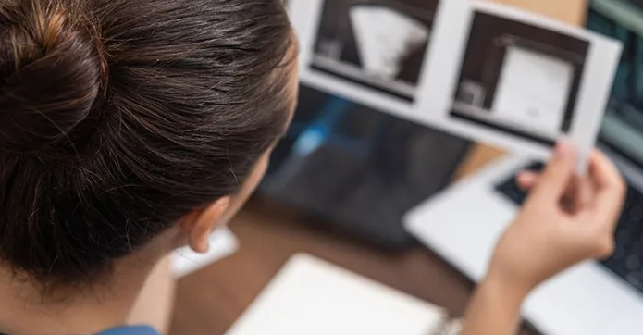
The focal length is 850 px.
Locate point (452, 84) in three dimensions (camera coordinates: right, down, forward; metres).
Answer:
(0.13, -0.08, 0.85)

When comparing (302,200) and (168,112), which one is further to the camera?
(302,200)

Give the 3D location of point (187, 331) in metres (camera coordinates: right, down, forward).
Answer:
(-0.13, 0.16, 0.84)

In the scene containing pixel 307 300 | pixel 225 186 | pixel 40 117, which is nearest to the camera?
pixel 40 117

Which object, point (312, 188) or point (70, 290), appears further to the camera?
point (312, 188)

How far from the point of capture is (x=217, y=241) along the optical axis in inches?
35.9

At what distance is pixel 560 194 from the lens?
2.67ft

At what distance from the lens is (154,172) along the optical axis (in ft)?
1.79

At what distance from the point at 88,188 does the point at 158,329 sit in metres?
0.30

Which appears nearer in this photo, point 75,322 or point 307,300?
point 75,322

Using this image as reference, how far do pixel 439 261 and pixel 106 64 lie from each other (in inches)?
18.6

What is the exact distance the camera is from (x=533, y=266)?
2.53 ft

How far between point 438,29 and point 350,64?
4.1 inches

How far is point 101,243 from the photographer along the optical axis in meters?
0.58

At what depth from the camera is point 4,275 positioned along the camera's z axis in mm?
624

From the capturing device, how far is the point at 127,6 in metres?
0.55

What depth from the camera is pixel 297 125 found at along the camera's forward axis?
997mm

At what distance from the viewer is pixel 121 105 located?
52 cm

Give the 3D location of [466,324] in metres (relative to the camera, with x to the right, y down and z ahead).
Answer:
(0.13, 0.14, 0.75)

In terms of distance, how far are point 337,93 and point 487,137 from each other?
0.18 m

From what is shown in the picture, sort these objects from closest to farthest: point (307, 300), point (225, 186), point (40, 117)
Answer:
1. point (40, 117)
2. point (225, 186)
3. point (307, 300)

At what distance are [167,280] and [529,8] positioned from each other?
0.71m

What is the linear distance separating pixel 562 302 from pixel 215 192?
0.41 metres
